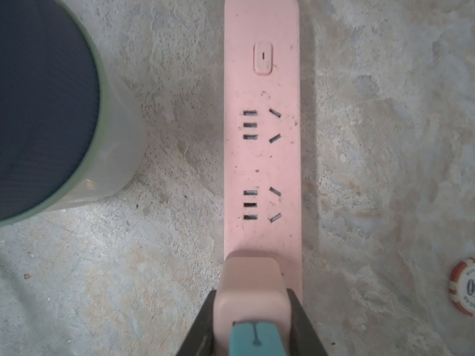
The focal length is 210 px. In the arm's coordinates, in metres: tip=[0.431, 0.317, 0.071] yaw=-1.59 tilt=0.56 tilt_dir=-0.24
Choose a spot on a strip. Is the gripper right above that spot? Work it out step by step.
Strip: at (261, 161)
Going straight down, the gripper lands at: (250, 299)
Error right in the image ≈ 0.009 m
Error up in the image ≈ 0.061 m
Image right, in the arm's axes = (cos(yaw), sin(yaw)) = (cos(-1.59), sin(-1.59)) = (-0.019, -1.000)
Image up, in the arm's axes = (-sin(yaw), cos(yaw)) = (1.000, -0.019)
Move = error right × image right + error up × image up = 0.009 × (-0.019, -1.000) + 0.061 × (1.000, -0.019) = (0.061, -0.010) m
New position = tip + move = (0.431, 0.317) + (0.061, -0.010) = (0.492, 0.307) m
Distance to move = √(0.061² + (-0.010)²) = 0.062 m
Lined up (within 0.02 m)? 0.062 ≥ 0.02, so no
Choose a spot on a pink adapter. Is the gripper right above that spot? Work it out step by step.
Pink adapter: at (250, 282)
Going straight down, the gripper lands at: (250, 299)
Error right in the image ≈ -0.002 m
Error up in the image ≈ 0.013 m
Image right, in the arm's axes = (cos(yaw), sin(yaw)) = (cos(-1.59), sin(-1.59)) = (-0.019, -1.000)
Image up, in the arm's axes = (-sin(yaw), cos(yaw)) = (1.000, -0.019)
Move = error right × image right + error up × image up = -0.002 × (-0.019, -1.000) + 0.013 × (1.000, -0.019) = (0.013, 0.002) m
New position = tip + move = (0.431, 0.317) + (0.013, 0.002) = (0.444, 0.319) m
Distance to move = √(0.013² + 0.002²) = 0.013 m
Lined up (within 0.02 m)? 0.013 < 0.02, so yes
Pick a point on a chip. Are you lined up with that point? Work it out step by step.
Chip: at (474, 287)
Going straight down, the gripper lands at: (250, 299)
Error right in the image ≈ 0.179 m
Error up in the image ≈ -0.019 m, ignoring height (the point only appears above the landing spot because of the viewpoint)
Image right, in the arm's axes = (cos(yaw), sin(yaw)) = (cos(-1.59), sin(-1.59)) = (-0.019, -1.000)
Image up, in the arm's axes = (-sin(yaw), cos(yaw)) = (1.000, -0.019)
Move = error right × image right + error up × image up = 0.179 × (-0.019, -1.000) + (-0.019) × (1.000, -0.019) = (-0.022, -0.179) m
New position = tip + move = (0.431, 0.317) + (-0.022, -0.179) = (0.409, 0.138) m
Distance to move = √((-0.022)² + (-0.179)²) = 0.180 m
Lined up (within 0.02 m)? 0.180 ≥ 0.02, so no
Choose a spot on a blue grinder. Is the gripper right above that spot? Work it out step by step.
Blue grinder: at (22, 104)
Going straight down, the gripper lands at: (250, 299)
Error right in the image ≈ -0.065 m
Error up in the image ≈ 0.065 m
Image right, in the arm's axes = (cos(yaw), sin(yaw)) = (cos(-1.59), sin(-1.59)) = (-0.019, -1.000)
Image up, in the arm's axes = (-sin(yaw), cos(yaw)) = (1.000, -0.019)
Move = error right × image right + error up × image up = -0.065 × (-0.019, -1.000) + 0.065 × (1.000, -0.019) = (0.066, 0.064) m
New position = tip + move = (0.431, 0.317) + (0.066, 0.064) = (0.497, 0.381) m
Distance to move = √(0.066² + 0.064²) = 0.092 m
Lined up (within 0.02 m)? 0.092 ≥ 0.02, so no
